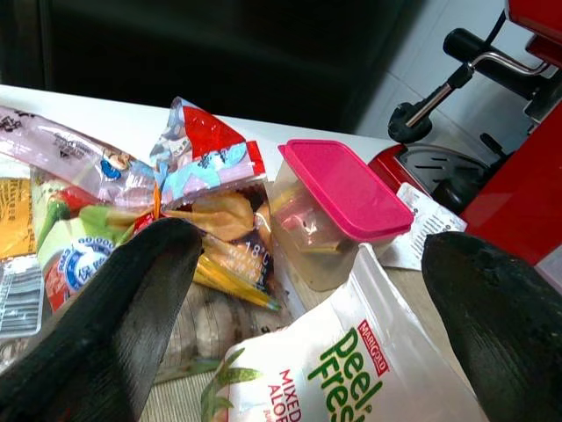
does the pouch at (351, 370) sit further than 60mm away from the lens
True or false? True.
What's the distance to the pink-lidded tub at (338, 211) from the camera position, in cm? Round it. 20cm from the camera.
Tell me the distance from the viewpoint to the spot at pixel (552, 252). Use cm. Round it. The spot at pixel (552, 252) sits about 22cm away.
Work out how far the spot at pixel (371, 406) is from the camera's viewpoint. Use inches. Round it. 4in.
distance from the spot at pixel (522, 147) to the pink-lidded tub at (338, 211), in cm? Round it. About 15cm.
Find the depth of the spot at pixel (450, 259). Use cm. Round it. Its depth is about 8cm.
